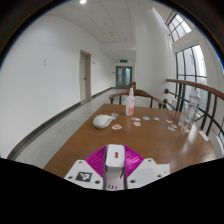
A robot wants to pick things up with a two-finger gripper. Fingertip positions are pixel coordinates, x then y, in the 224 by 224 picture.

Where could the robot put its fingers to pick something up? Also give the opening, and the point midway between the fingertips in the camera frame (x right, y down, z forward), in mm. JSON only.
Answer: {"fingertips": [[91, 122], [106, 128]], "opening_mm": 90, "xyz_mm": [-59, 58, 371]}

